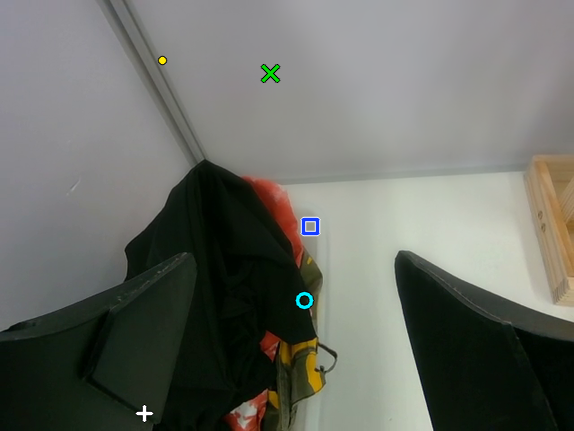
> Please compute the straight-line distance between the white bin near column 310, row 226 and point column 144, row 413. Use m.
roughly 0.526 metres
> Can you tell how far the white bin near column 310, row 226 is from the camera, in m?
roughly 0.620 metres
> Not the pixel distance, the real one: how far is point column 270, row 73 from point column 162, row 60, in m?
roughly 0.170 metres
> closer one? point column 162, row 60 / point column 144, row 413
point column 144, row 413
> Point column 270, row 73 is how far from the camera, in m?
roughly 0.544 metres
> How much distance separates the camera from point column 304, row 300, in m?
roughly 0.334 metres
